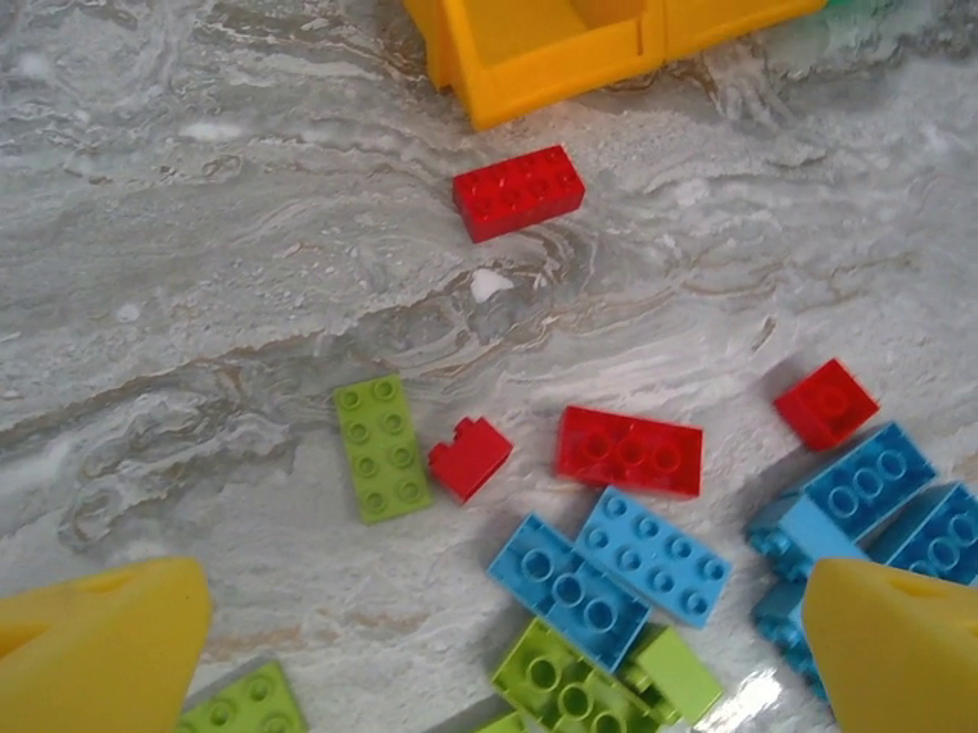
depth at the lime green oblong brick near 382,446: 10.7 in
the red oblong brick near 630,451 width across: 1.3 in
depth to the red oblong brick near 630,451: 10.7 in
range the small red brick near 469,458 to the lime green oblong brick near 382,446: 1.7 in
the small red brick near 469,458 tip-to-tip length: 1.3 in
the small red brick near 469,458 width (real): 0.9 in
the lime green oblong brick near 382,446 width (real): 1.3 in
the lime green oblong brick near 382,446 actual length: 2.5 in
